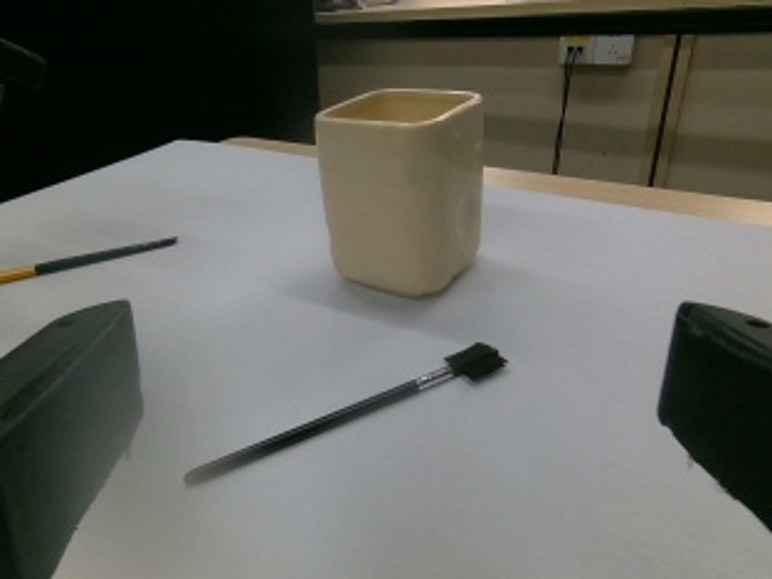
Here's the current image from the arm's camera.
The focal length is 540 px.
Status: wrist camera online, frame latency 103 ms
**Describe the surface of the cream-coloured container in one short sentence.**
It has a smooth, slightly glossy, plain surface.

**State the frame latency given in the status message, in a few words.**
103 ms

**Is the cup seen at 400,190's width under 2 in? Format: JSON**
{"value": false}

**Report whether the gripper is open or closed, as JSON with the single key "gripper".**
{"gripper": "open"}

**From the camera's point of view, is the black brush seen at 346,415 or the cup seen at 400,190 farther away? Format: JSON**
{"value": "cup"}

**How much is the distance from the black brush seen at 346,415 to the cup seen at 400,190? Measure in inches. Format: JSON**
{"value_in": 4.9}

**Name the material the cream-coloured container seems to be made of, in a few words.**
Glazed ceramic

